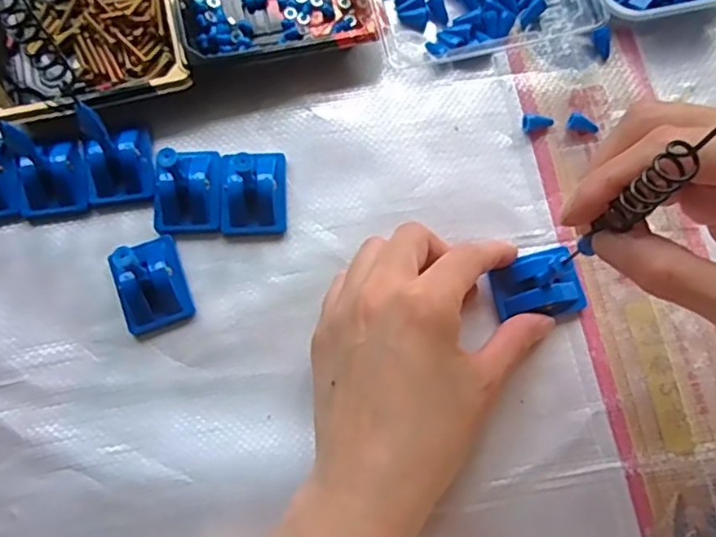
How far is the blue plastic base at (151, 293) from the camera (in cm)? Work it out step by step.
Endpoints: (138, 244), (164, 330)
True size ≈ 4.5 cm
Size in the image = √((164 - 138)² + (330 - 244)²) = 90 px
Focal length ≈ 650 px
Depth = focal length × true size / size in the image = 650 × 4.5 / 90 = 32.5 cm
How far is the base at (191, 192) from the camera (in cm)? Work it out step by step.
Endpoints: (187, 152), (187, 235)
True size ≈ 4.3 cm
Size in the image = 235 - 152 = 83 px
Depth = focal length × true size / size in the image = 650 × 4.3 / 83 = 33.7 cm
